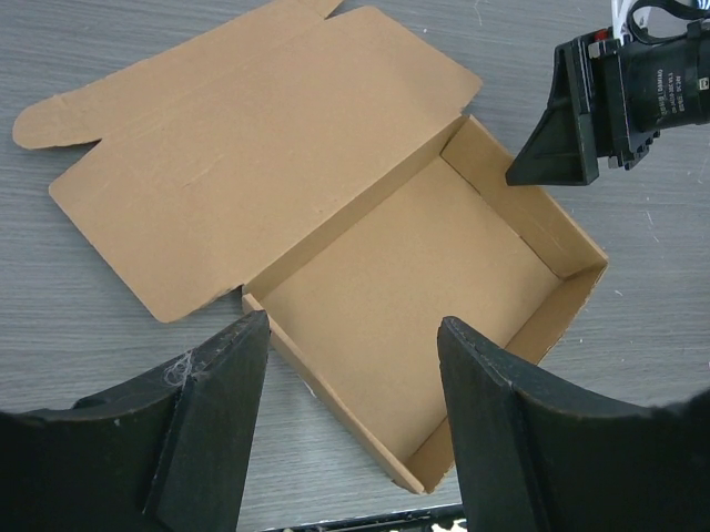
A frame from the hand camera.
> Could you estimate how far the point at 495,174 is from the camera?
about 413 mm
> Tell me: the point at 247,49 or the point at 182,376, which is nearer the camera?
the point at 182,376
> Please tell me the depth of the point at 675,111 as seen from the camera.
about 287 mm
